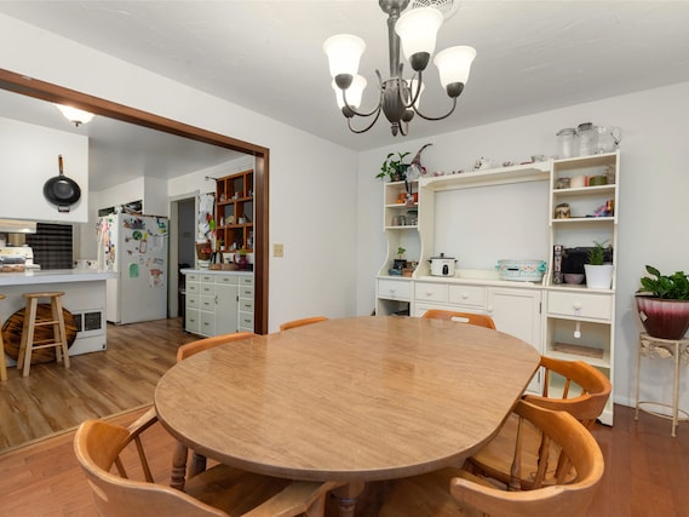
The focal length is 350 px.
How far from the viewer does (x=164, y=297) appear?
557 centimetres

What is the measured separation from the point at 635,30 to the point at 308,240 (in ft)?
8.72

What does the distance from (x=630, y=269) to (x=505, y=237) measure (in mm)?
886

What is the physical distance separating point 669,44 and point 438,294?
2073mm

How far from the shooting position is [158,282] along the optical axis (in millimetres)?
5458

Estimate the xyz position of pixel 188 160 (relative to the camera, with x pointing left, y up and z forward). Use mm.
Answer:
(2062, 1288, 4468)

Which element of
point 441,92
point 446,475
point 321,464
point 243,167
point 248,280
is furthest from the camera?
point 243,167

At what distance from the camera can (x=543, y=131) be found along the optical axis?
2972 millimetres

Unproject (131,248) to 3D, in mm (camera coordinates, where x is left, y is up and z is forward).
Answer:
(3191, 143, 5037)

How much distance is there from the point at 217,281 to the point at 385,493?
11.5 feet

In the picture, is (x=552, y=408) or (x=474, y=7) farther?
(x=474, y=7)

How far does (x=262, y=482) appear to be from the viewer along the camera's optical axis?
39.2 inches

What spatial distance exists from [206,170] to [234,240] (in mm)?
1268

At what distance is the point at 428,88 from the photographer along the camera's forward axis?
8.18ft

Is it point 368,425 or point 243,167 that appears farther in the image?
point 243,167

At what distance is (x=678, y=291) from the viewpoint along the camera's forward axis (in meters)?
2.22

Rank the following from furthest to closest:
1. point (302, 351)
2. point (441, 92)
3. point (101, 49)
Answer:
1. point (441, 92)
2. point (101, 49)
3. point (302, 351)

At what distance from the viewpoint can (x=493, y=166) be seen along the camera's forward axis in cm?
316

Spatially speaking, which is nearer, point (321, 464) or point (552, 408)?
point (321, 464)

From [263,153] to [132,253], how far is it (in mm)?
3338

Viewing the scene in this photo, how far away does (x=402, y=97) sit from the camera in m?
1.38

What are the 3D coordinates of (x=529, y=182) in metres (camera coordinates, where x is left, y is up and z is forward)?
(-1.58, 0.65, 3.05)

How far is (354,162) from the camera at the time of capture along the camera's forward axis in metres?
4.07
